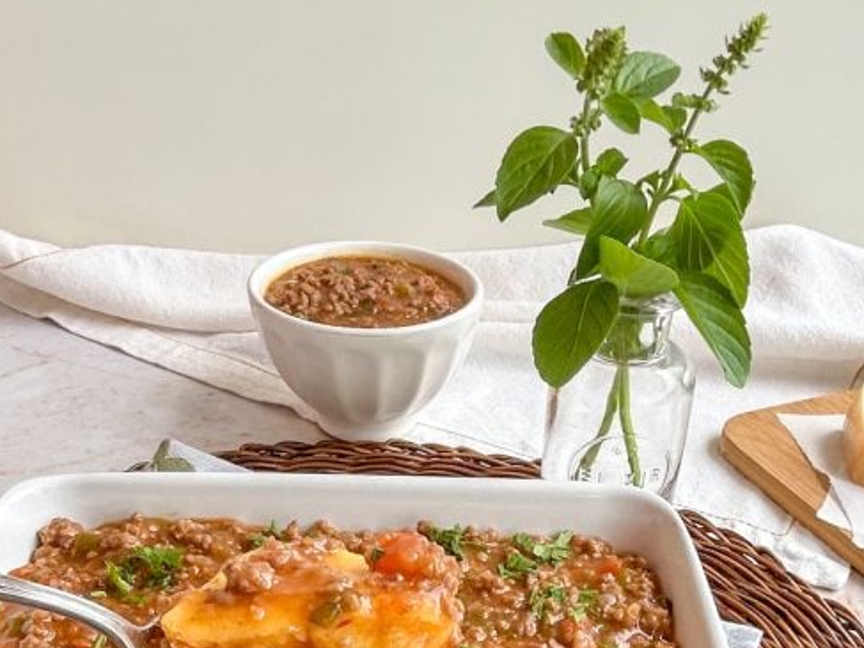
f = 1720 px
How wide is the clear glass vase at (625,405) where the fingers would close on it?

About 5.7 cm, judging by the image.

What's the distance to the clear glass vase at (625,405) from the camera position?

About 66.9 cm from the camera.

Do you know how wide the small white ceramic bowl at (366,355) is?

8.4 cm, roughly.

